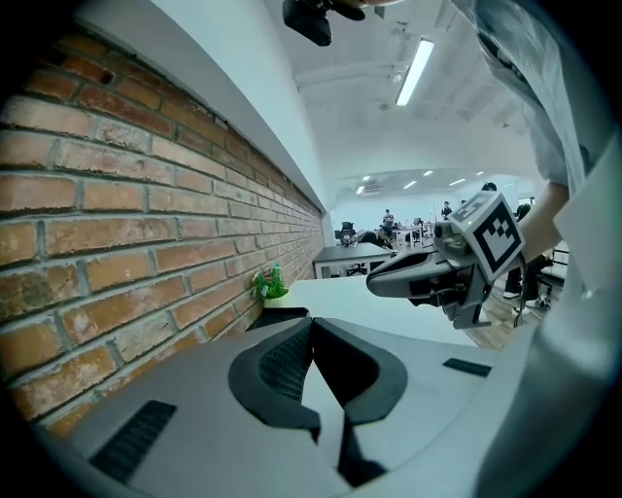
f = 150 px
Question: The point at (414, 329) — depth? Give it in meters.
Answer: It's about 0.330 meters away.

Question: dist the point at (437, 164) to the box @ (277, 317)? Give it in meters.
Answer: ~4.389 meters

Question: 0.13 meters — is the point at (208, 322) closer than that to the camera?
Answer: nope

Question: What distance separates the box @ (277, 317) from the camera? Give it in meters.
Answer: Approximately 0.374 meters.

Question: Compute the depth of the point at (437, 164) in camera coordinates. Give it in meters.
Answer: Maybe 2.624 meters.

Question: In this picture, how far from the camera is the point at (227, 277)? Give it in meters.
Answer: 0.380 meters.

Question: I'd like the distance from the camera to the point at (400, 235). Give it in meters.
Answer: Estimated at 5.162 meters.

